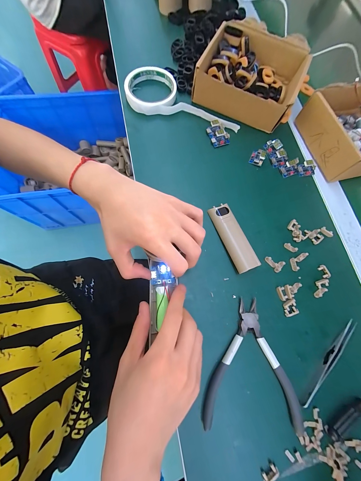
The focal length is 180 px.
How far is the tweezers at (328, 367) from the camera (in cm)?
23.5
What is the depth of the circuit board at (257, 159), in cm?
31.5
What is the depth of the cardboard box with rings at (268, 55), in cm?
32.8
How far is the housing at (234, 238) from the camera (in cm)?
26.9
